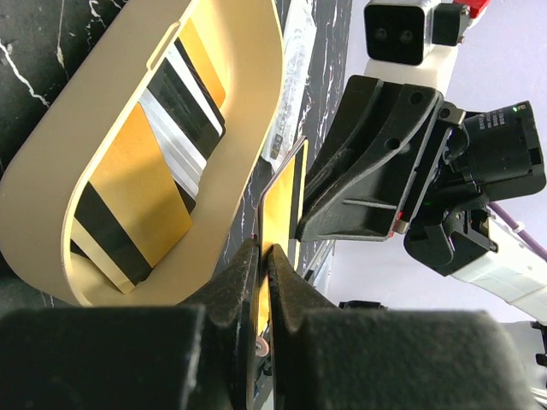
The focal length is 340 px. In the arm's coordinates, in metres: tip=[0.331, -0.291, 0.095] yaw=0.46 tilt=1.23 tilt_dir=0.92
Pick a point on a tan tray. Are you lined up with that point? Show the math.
Tan tray: pixel (44, 179)
Going straight down, the gripper lands at: (152, 224)
Gap right in the image ≈ -0.053 m
Gap up in the image ≈ 0.044 m
Image right, in the arm's axes = (cos(yaw), sin(yaw)) = (cos(0.46), sin(0.46)) = (0.896, 0.444)
Image up, in the arm's axes = (-sin(yaw), cos(yaw)) = (-0.444, 0.896)
Move = gap right * image right + gap up * image up = -0.053 * (0.896, 0.444) + 0.044 * (-0.444, 0.896) = (-0.067, 0.016) m
New position = tip + move = (0.331, -0.291) + (-0.067, 0.016) = (0.264, -0.275) m
Length of the move = sqrt((-0.067)^2 + 0.016^2) = 0.069 m
Lined up (within 0.02 m)? 0.069 >= 0.02, so no
